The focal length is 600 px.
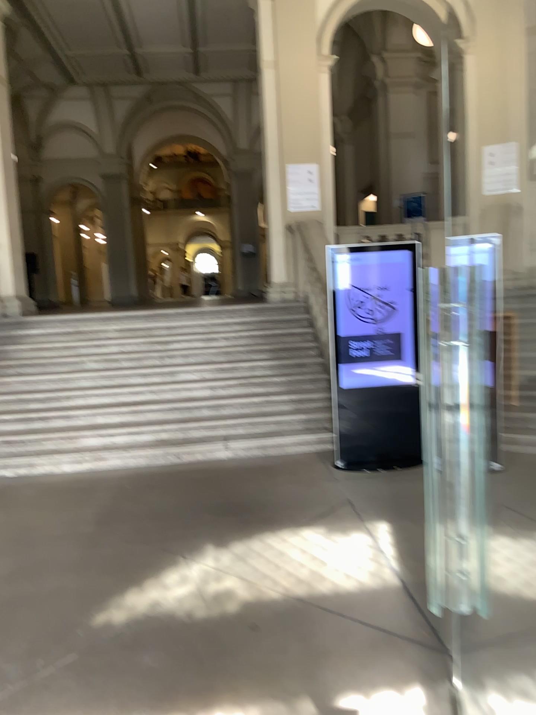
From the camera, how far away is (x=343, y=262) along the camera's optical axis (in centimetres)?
489

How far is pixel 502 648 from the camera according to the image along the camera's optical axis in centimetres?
244

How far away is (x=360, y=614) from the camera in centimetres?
272

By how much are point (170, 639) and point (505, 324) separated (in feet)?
10.9

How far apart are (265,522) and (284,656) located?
1.45 metres

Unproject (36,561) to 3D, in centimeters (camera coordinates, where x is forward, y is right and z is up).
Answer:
(348, -135, -124)

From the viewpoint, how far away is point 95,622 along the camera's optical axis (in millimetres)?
2764

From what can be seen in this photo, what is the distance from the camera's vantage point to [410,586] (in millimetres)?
2930

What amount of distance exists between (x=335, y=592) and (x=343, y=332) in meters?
2.42

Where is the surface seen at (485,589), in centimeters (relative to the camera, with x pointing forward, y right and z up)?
(273, 100, -110)

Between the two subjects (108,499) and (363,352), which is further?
(363,352)

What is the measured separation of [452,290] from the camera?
1.91m

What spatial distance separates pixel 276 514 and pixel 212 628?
1372mm

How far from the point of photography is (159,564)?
11.0ft

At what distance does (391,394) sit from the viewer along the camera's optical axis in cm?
486

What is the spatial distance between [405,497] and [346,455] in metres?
0.81

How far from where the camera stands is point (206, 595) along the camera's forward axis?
2971 millimetres

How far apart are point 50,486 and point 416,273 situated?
3.42 meters

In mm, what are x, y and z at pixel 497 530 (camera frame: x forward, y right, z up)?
(3559, 1373, -1080)
